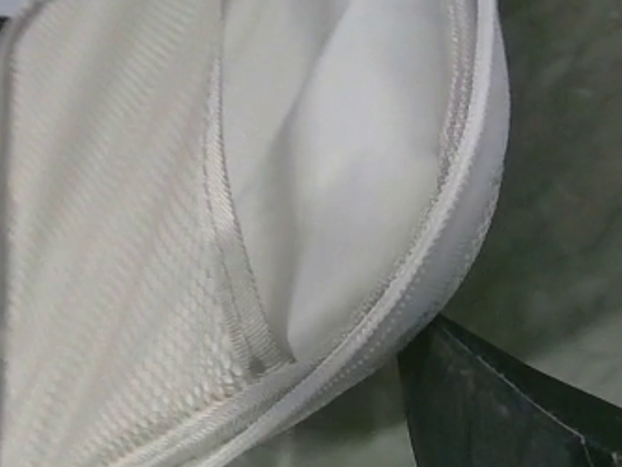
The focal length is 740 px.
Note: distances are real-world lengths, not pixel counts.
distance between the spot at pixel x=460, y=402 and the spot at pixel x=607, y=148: 106 millimeters
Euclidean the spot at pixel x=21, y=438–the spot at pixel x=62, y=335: 37 millimeters
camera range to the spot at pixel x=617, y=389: 185 millimeters
